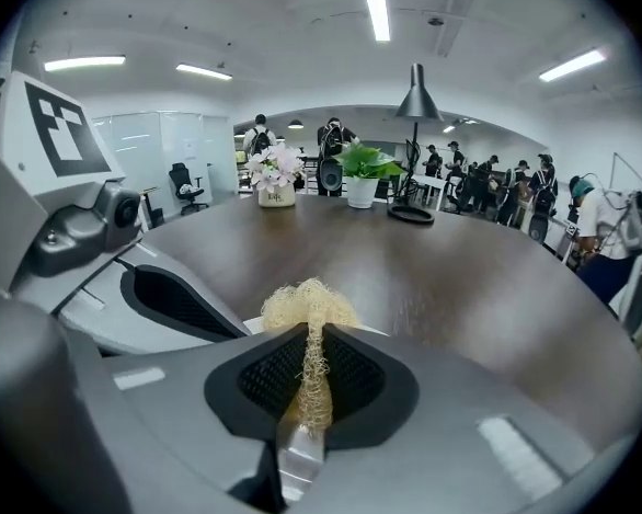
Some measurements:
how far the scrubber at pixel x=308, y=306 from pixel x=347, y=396 2.5in
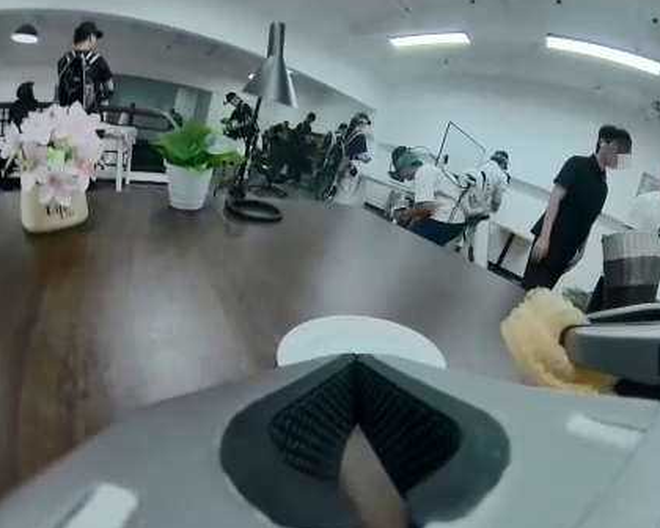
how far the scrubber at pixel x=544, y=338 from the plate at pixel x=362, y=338 6.9in
